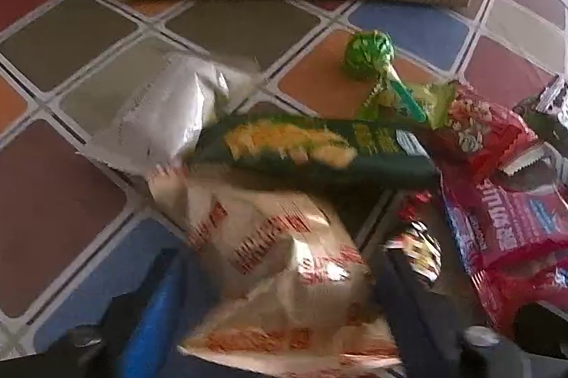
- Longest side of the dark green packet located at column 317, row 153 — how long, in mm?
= 85
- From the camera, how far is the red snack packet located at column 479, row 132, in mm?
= 160
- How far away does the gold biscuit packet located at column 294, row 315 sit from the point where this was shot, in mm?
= 97
